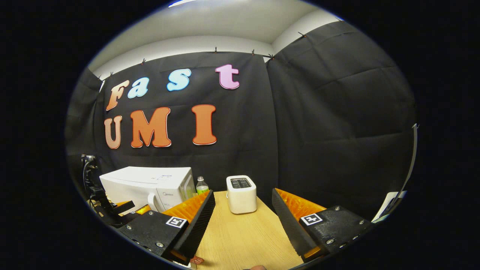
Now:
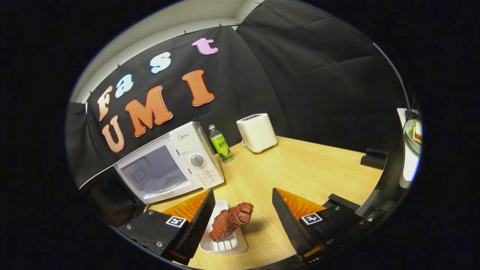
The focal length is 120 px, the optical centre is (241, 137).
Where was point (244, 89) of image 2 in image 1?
[248, 140]
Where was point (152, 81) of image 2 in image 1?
[163, 98]
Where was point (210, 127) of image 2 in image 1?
[199, 179]
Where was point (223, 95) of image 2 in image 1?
[225, 141]
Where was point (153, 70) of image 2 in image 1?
[168, 86]
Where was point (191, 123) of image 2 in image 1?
[177, 189]
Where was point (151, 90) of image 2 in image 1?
[159, 109]
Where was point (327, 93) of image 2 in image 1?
[327, 168]
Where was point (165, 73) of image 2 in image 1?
[178, 95]
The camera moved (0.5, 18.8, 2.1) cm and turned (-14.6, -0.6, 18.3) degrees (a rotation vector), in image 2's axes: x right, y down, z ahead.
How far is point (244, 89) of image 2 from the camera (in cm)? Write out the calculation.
In image 1: (248, 140)
Lens distortion: too large to triangulate
Depth ≈ 81.3 cm
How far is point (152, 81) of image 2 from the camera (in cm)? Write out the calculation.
In image 1: (163, 98)
Lens distortion: too large to triangulate
Depth ≈ 62.1 cm
